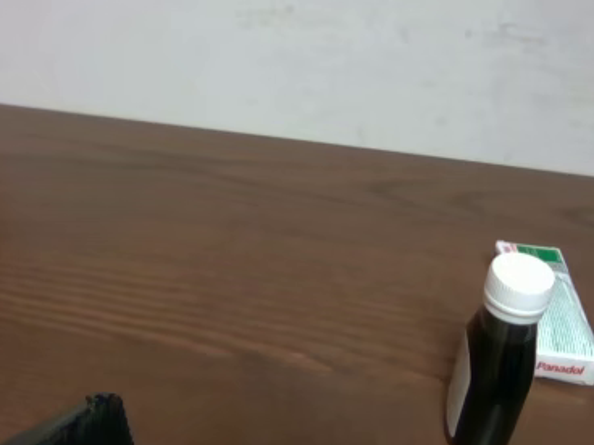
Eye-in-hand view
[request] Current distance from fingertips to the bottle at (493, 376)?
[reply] About 16.7 cm from the bottle at (493, 376).
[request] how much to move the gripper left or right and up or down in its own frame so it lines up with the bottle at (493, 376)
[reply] The gripper should go 6.0 cm right and 9.8 cm down.
